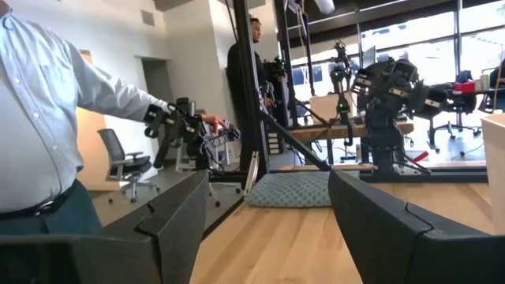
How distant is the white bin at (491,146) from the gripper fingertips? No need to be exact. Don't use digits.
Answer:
Two hundred sixty-nine millimetres
